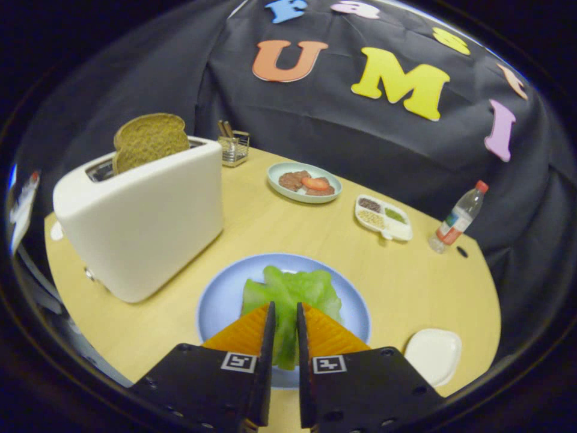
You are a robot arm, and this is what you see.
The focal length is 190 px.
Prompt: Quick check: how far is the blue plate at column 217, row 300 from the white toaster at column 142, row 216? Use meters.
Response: Roughly 0.135 m.

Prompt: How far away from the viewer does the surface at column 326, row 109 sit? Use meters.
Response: Roughly 0.630 m.

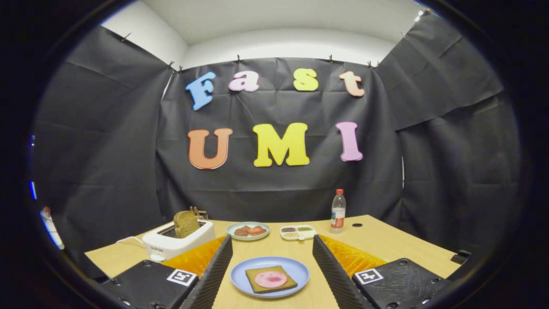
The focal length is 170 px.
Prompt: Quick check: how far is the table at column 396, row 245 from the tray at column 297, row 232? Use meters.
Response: Roughly 0.447 m.

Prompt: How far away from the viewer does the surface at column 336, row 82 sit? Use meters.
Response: Roughly 1.108 m.

